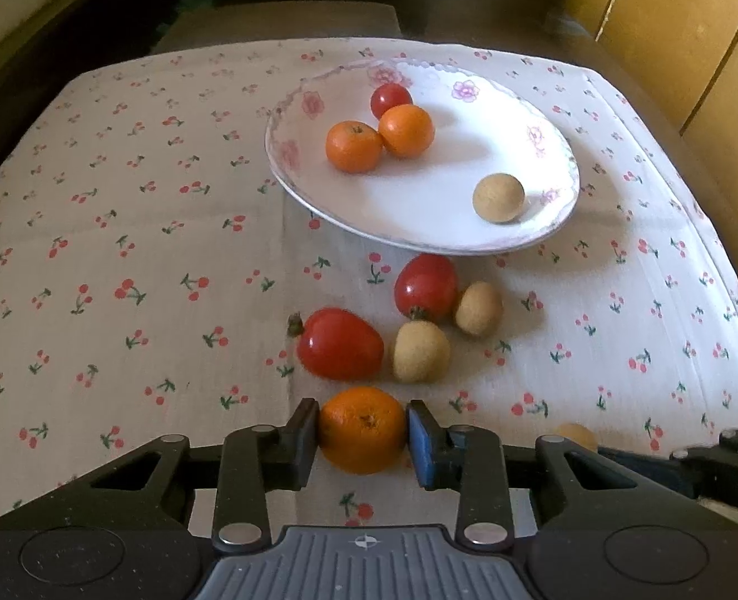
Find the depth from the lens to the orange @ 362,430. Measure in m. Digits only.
0.134
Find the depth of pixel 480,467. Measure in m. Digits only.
0.083
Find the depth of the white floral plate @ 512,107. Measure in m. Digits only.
0.256
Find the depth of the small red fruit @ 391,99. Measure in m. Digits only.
0.245
